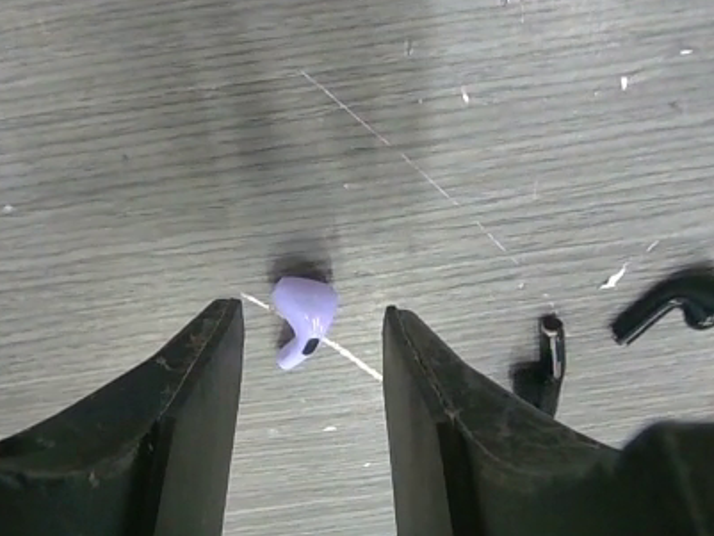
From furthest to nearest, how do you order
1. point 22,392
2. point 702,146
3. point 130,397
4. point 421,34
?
point 22,392 > point 702,146 > point 421,34 > point 130,397

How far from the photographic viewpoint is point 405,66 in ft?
0.467

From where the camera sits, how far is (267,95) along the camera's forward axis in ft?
0.470

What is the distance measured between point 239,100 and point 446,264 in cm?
6.7

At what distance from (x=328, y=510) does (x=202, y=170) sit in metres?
0.142

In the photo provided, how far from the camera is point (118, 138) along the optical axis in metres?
0.145

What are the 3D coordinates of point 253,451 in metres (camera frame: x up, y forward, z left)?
(-0.057, 0.219, 0.032)

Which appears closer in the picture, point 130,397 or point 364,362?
point 130,397

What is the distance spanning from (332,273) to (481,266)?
0.038m

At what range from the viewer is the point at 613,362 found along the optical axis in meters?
0.209

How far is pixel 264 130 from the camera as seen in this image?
14.8 cm

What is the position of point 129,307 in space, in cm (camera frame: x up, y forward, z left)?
(-1.0, 17.6, 5.8)

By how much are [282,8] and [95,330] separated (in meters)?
0.098

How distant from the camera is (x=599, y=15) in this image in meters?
0.140

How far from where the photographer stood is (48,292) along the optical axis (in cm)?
17.0

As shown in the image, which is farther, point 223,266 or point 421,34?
point 223,266

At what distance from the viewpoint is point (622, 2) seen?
0.456 ft

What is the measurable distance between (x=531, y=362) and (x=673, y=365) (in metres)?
0.045

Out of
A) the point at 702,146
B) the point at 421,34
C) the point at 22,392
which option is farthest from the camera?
the point at 22,392

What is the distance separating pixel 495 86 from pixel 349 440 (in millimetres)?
122

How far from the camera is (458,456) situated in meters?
0.075

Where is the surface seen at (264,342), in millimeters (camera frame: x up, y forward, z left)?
(-20, 189, 25)

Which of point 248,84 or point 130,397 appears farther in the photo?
point 248,84
